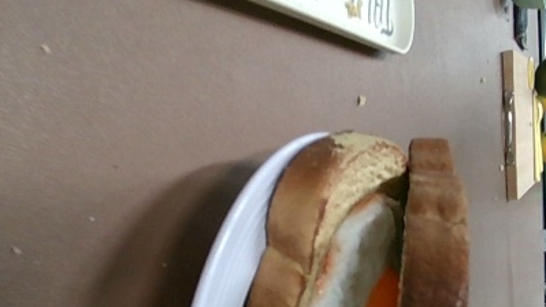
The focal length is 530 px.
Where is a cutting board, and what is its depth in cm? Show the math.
Pixel: (522, 119)
Edges: (520, 52), (524, 193)
Size in the image = √((524 − 520)² + (193 − 52)²) = 141 px
True size ≈ 24.2 cm
Depth = focal length × true size ÷ size in the image = 530 × 24.2 ÷ 141 = 91.0 cm
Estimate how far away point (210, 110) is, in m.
0.21
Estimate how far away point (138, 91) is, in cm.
18.0
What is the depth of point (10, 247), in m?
0.14
